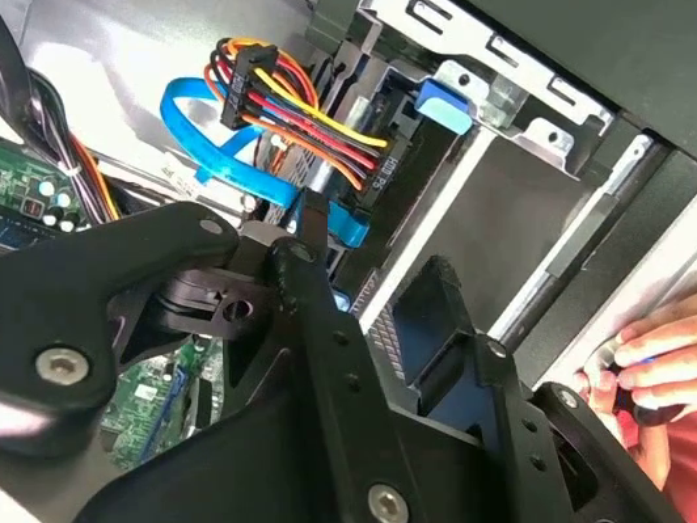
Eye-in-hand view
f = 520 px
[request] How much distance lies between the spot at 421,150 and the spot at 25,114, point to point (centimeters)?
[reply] 15.6 centimeters
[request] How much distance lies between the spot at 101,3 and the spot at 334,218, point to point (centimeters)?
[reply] 19.7 centimeters
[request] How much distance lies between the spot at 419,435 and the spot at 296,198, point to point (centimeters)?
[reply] 9.7 centimeters
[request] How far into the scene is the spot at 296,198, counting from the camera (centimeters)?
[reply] The depth is 16.7 centimeters.
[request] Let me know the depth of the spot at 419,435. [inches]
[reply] Maybe 3.5 inches.
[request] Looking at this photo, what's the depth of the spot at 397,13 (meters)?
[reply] 0.132 meters, roughly.
